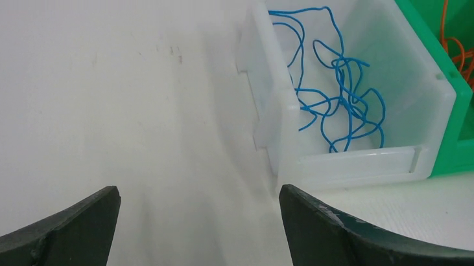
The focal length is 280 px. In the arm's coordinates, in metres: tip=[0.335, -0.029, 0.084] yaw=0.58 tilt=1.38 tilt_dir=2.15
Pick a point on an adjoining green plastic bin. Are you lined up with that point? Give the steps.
Adjoining green plastic bin: pixel (450, 165)
Where the gripper would land if it went straight down: (200, 228)
Offset right in the image ≈ 0.191 m
Offset up in the image ≈ 0.039 m
Image right, in the arm's axes = (cos(yaw), sin(yaw)) = (cos(0.58), sin(0.58)) = (0.836, 0.548)
Image up, in the arm's axes = (-sin(yaw), cos(yaw)) = (-0.548, 0.836)
Move = offset right * image right + offset up * image up = 0.191 * (0.836, 0.548) + 0.039 * (-0.548, 0.836) = (0.138, 0.137) m
Goal = tip + move = (0.335, -0.029) + (0.138, 0.137) = (0.473, 0.108) m
Length of the move = sqrt(0.138^2 + 0.137^2) = 0.194 m
Lined up (within 0.02 m)? 0.194 >= 0.02, so no
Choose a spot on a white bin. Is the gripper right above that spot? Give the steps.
White bin: pixel (383, 42)
Where the gripper would land if it went straight down: (200, 228)
Offset right in the image ≈ 0.154 m
Offset up in the image ≈ 0.140 m
Image right, in the arm's axes = (cos(yaw), sin(yaw)) = (cos(0.58), sin(0.58)) = (0.836, 0.548)
Image up, in the arm's axes = (-sin(yaw), cos(yaw)) = (-0.548, 0.836)
Move = offset right * image right + offset up * image up = 0.154 * (0.836, 0.548) + 0.140 * (-0.548, 0.836) = (0.052, 0.201) m
Goal = tip + move = (0.335, -0.029) + (0.052, 0.201) = (0.387, 0.172) m
Length of the move = sqrt(0.052^2 + 0.201^2) = 0.208 m
Lined up (within 0.02 m)? 0.208 >= 0.02, so no
